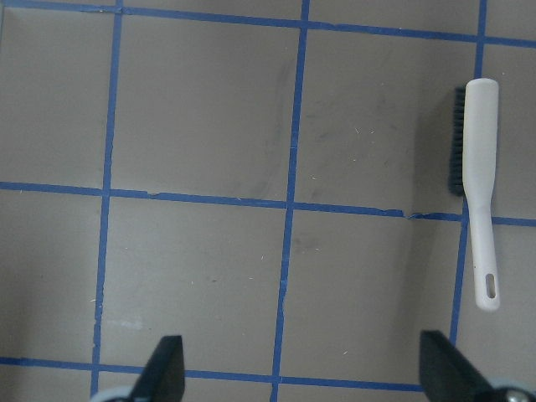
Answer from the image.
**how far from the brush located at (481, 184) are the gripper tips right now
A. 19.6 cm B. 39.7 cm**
B

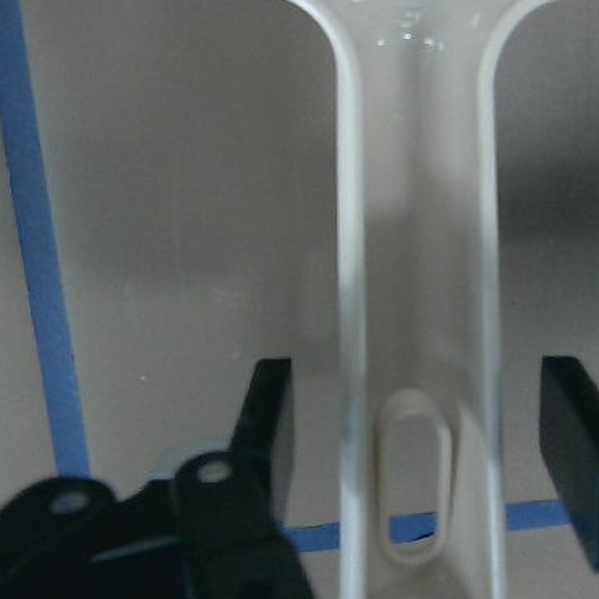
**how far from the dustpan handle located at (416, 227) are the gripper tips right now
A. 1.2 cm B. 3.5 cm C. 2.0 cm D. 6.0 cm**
B

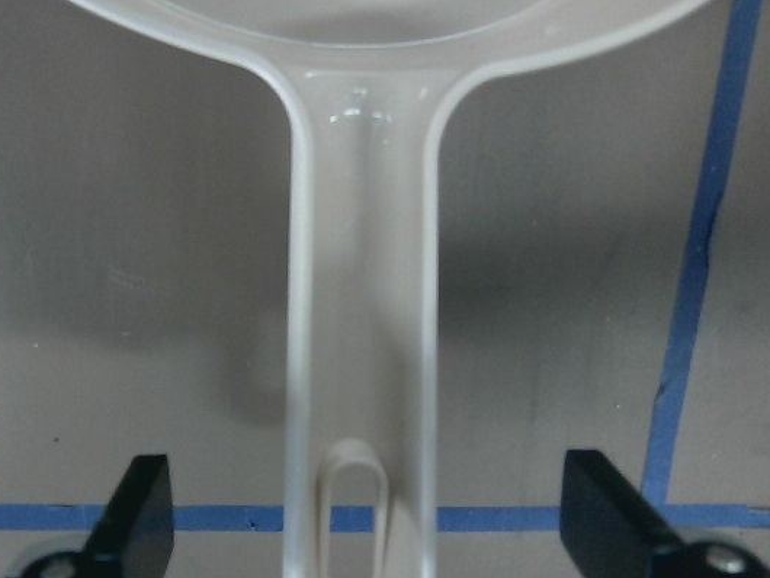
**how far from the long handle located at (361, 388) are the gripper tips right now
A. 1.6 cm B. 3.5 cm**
B

